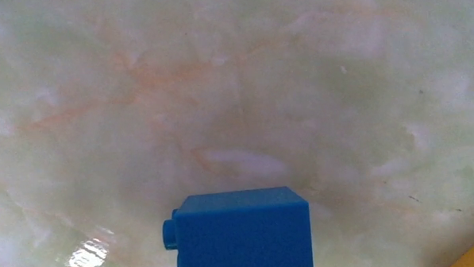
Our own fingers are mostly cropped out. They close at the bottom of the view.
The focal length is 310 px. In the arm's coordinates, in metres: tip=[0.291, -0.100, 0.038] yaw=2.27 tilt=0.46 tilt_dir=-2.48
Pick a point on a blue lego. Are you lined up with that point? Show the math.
Blue lego: at (244, 251)
Where the gripper would land: (223, 265)
Gap right in the picture ≈ 0.006 m
Gap up in the picture ≈ 0.007 m
Picture right, in the arm's axes = (cos(yaw), sin(yaw)) = (cos(2.27), sin(2.27)) = (-0.644, 0.765)
Picture up, in the arm's axes = (-sin(yaw), cos(yaw)) = (-0.765, -0.644)
Move = gap right * picture right + gap up * picture up = 0.006 * (-0.644, 0.765) + 0.007 * (-0.765, -0.644) = (-0.009, 0.000) m
Target = tip + move = (0.291, -0.100) + (-0.009, 0.000) = (0.282, -0.100) m
Length of the move = sqrt((-0.009)^2 + 0.000^2) = 0.009 m
Lined up (within 0.02 m)? 0.009 < 0.02, so yes
